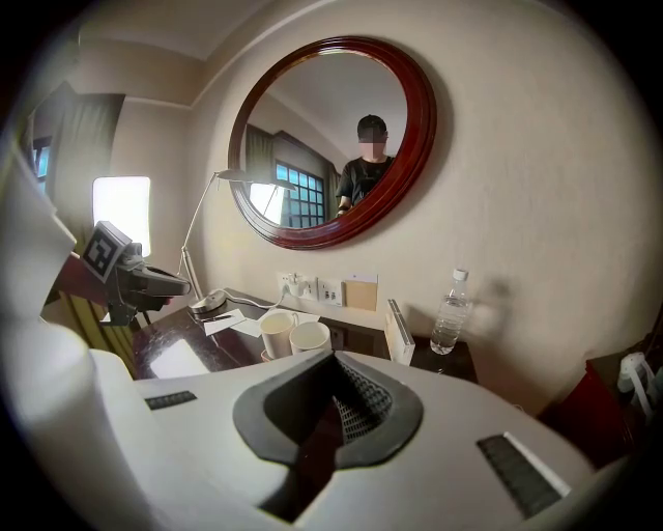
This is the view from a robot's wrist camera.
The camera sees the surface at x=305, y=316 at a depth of fifty-four centimetres.
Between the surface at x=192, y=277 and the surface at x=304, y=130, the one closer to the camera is the surface at x=304, y=130.
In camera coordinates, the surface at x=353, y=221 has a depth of thirty-nine centimetres.
